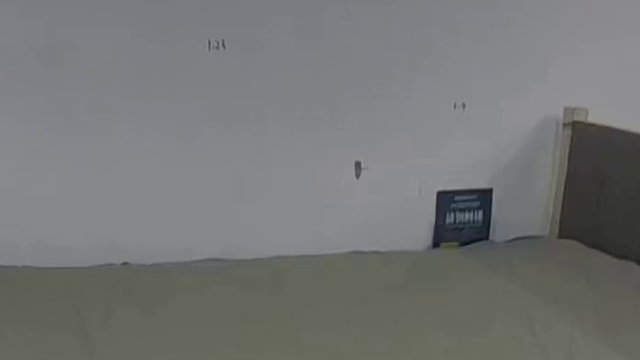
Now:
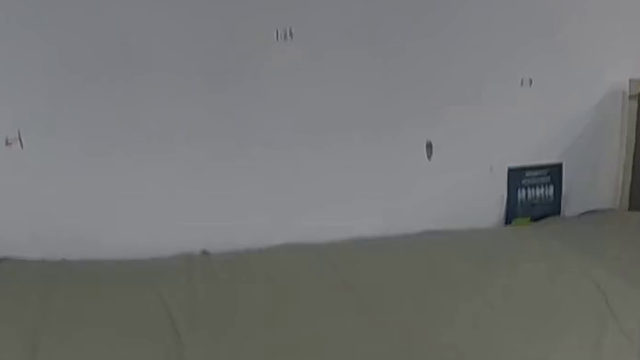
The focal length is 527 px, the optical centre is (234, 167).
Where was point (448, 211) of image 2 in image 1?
[375, 232]
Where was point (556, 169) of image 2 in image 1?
[486, 194]
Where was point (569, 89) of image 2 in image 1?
[504, 115]
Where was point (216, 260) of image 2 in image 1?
[136, 271]
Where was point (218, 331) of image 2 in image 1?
[131, 344]
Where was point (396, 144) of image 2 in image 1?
[325, 162]
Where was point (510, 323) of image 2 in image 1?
[431, 346]
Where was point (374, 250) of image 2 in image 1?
[297, 268]
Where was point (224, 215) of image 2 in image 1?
[147, 226]
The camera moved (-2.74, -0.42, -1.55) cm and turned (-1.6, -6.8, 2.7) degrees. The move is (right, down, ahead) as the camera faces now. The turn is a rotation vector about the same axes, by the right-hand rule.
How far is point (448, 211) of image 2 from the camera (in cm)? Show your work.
Same point in image 1: (375, 232)
Lens distortion: too large to triangulate
Depth ≈ 124.1 cm
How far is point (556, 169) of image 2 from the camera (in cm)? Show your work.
Same point in image 1: (486, 194)
Lens distortion: too large to triangulate
Depth ≈ 122.8 cm
